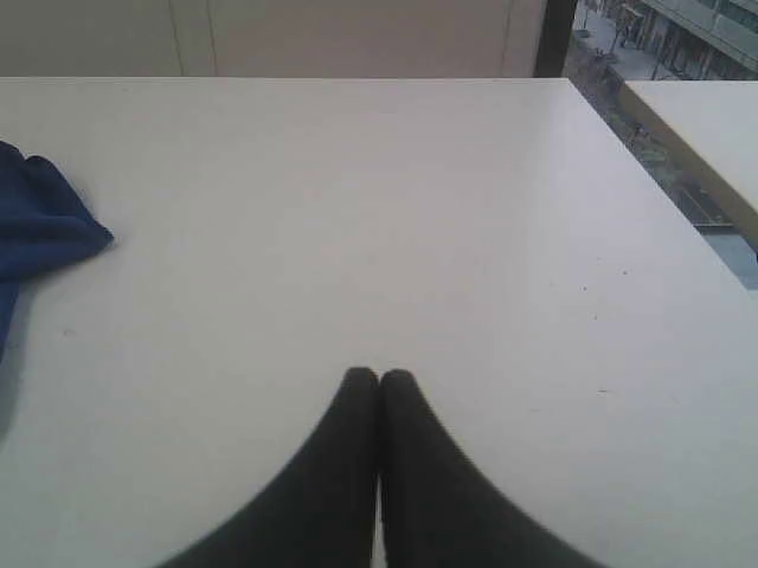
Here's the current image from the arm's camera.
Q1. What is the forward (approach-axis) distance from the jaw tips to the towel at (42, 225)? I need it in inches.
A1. 11.0 inches.

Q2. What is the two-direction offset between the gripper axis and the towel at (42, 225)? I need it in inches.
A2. 8.7 inches to the left; 1.8 inches down.

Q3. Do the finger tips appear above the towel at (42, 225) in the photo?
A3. No.

